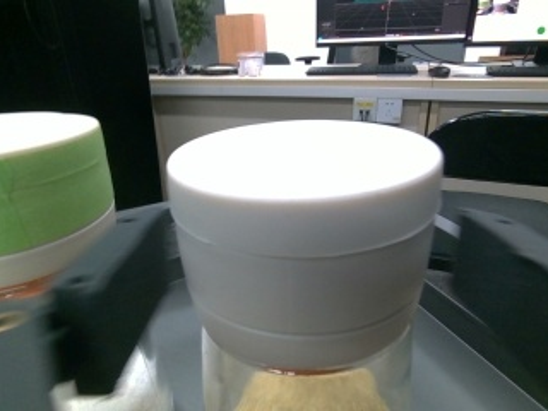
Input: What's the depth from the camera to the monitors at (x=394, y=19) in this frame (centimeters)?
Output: 155.1 centimeters.
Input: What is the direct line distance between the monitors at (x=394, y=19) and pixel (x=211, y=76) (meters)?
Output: 0.833 meters.
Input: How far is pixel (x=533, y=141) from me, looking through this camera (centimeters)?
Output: 76.7 centimeters.
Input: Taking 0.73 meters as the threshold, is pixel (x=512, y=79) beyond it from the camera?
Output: Yes.
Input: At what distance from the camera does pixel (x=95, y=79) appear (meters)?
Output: 1.344 meters.
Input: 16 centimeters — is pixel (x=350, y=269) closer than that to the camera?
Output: Yes.
